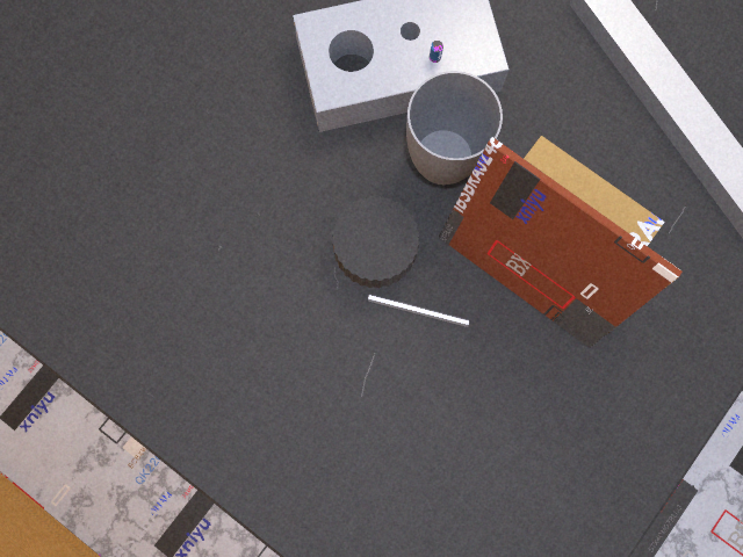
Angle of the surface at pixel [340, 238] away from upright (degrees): 90 deg
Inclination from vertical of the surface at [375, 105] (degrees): 1 deg
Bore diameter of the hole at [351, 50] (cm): 2.9 cm
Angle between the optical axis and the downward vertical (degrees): 12 deg
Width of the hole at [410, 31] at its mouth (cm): 1.3 cm
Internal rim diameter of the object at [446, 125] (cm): 5.3 cm
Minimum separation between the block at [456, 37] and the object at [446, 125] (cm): 1.2 cm
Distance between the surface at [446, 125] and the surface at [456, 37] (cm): 5.7 cm
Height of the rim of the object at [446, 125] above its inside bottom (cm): 7.2 cm
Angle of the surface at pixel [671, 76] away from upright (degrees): 90 deg
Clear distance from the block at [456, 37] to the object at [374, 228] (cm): 6.0 cm
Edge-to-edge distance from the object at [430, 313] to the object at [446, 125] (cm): 8.1 cm
